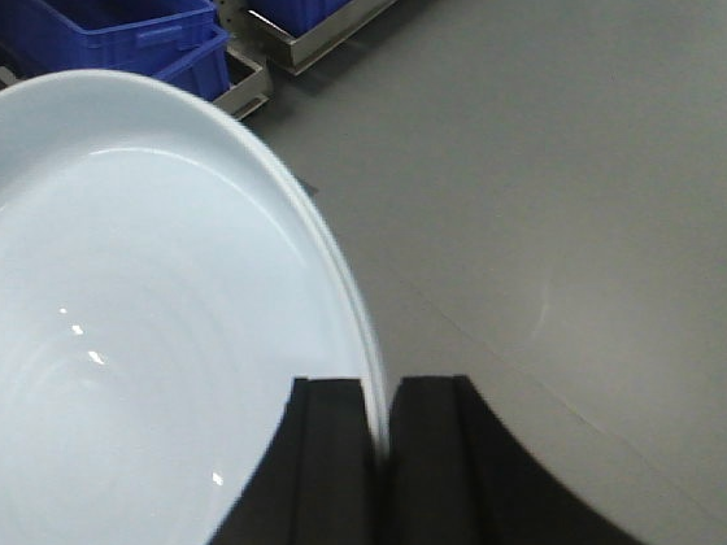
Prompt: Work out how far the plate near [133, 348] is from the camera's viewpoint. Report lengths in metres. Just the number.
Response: 0.164

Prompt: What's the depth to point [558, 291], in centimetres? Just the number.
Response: 138.6

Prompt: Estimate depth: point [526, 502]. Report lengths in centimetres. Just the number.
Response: 7.9

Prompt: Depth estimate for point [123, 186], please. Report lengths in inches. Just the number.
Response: 6.6

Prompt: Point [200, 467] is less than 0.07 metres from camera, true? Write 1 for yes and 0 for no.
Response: 0

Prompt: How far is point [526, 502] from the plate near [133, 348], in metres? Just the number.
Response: 0.115

